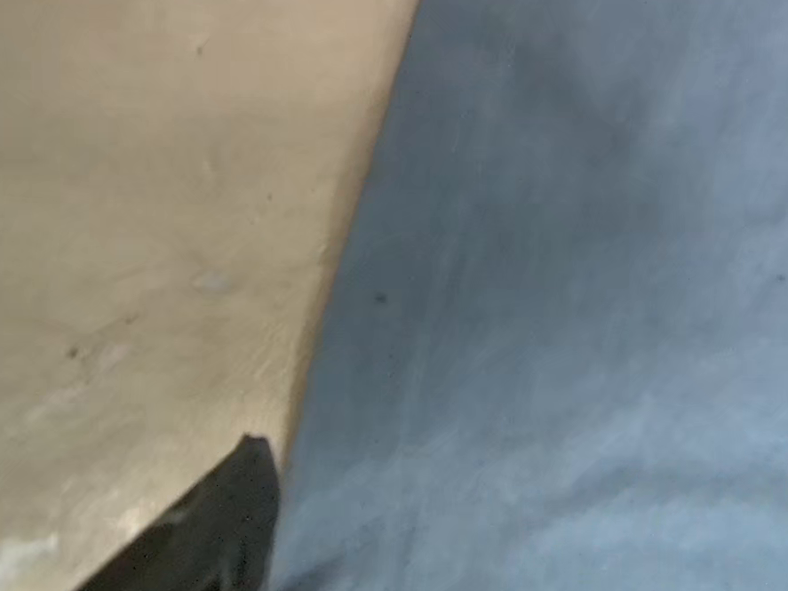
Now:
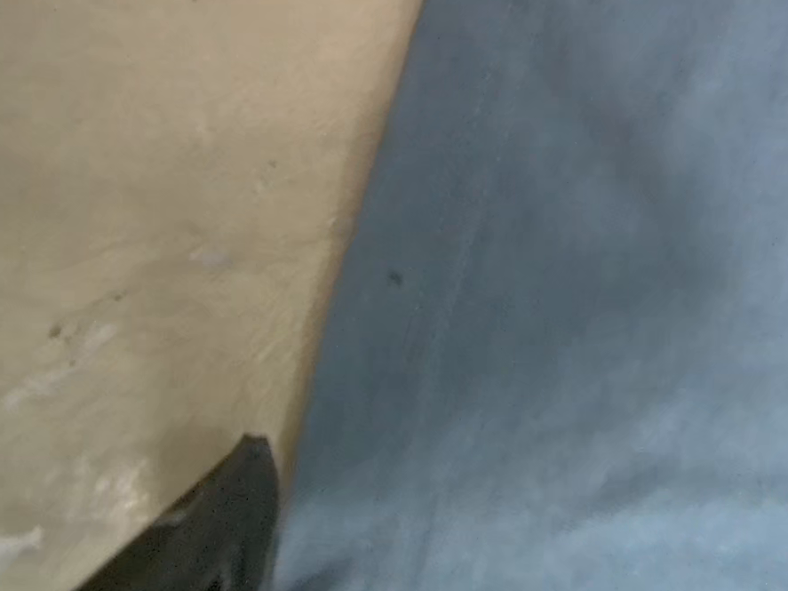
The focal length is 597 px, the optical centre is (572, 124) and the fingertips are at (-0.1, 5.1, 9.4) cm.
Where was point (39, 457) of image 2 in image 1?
[57, 467]
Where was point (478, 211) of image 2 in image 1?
[456, 237]
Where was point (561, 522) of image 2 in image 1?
[535, 521]
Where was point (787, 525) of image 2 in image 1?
[744, 522]
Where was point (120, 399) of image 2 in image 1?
[130, 413]
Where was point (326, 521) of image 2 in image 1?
[318, 523]
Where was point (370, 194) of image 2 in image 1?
[357, 223]
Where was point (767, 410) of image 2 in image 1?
[724, 414]
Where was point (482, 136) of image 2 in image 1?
[459, 169]
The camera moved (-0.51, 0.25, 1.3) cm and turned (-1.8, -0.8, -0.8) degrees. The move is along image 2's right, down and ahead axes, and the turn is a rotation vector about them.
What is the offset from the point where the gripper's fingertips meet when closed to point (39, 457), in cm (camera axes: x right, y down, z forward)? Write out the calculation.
Same point in image 1: (57, 467)
Lens distortion: small
Corrected for the turn = (57, 467) rotated by (1.8, 0.8, 0.8) degrees = (75, 432)
Shift in x = 75 - 39 = 36 px
Pixels from centre = 75 - 572 = -497 px
Depth = (focal length · move right - pixels from centre · move ahead) / shift = (597 · (-0.51) - (-497) · 1.3) / 36 = (-304.47 - (-646.1)) / 36 = 341.63 / 36 = 9.5 cm
Right of the camera ≈ -8.5 cm
Down from the camera ≈ 5.0 cm
From the fingertips = (right, down, depth) - fingertips = (-8.5, 5.0, 9.5) - (-0.1, 5.1, 9.4) = (-8.4, -0.1, 0.1) cm
If I closed now, would that point be between the fingertips? no
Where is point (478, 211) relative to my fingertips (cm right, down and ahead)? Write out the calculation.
Same point in image 1: (456, 237)
Lens distortion: small
Corrected for the turn = (456, 237) rotated by (1.8, 0.8, 0.8) degrees = (464, 216)
Shift in x = 464 - 478 = -14 px
Pixels from centre = 464 - 572 = -108 px
Depth = (focal length · move right - pixels from centre · move ahead) / shift = (597 · (-0.51) - (-108) · 1.3) / (-14) = (-304.47 - (-140.4)) / (-14) = -164.07 / (-14) = 11.7 cm
Right of the camera = (x - centre x) · depth / focal length = (478 - 572) · 11.7 / 597 = -1.8 cm
Down from the camera = (y - centre y) · depth / focal length = (211 - 124) · 11.7 / 597 = 1.7 cm
From the fingertips = (right, down, depth) - fingertips = (-1.8, 1.7, 11.7) - (-0.1, 5.1, 9.4) = (-1.7, -3.4, 2.3) cm
If I closed now, would that point be between the fingertips? no
